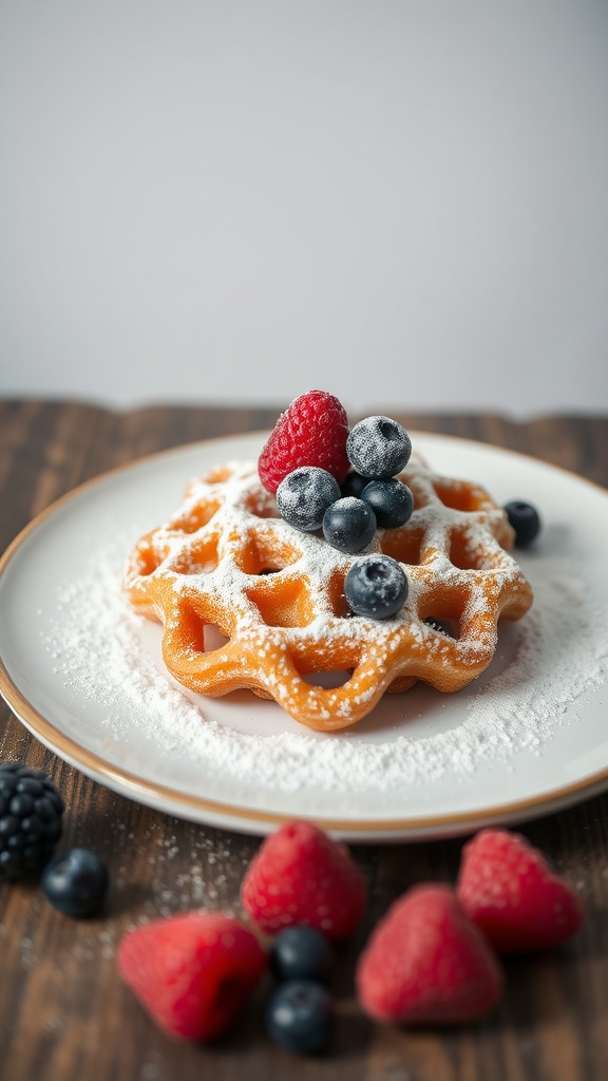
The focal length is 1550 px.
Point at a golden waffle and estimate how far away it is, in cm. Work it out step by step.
Location: (310, 603)
Edges: (129, 596), (531, 596)
Apparent size = 531 − 129 = 402 px
True size ≈ 10.3 cm
Distance from the camera = focal length × true size ÷ apparent size = 1550 × 10.3 ÷ 402 = 39.7 cm
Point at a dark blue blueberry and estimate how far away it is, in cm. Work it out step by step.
Location: (301, 1017)
Edges: (292, 980), (308, 1054)
Apparent size = √((308 − 292)² + (1054 − 980)²) = 76 px
True size ≈ 1.5 cm
Distance from the camera = focal length × true size ÷ apparent size = 1550 × 1.5 ÷ 76 = 30.6 cm
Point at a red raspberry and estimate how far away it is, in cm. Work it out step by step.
Location: (191, 971)
Edges: (119, 967), (261, 974)
Apparent size = √((261 − 119)² + (974 − 967)²) = 142 px
True size ≈ 2.8 cm
Distance from the camera = focal length × true size ÷ apparent size = 1550 × 2.8 ÷ 142 = 30.6 cm
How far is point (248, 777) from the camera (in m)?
0.36
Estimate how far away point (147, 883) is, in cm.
34.6
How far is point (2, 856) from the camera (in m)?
0.34
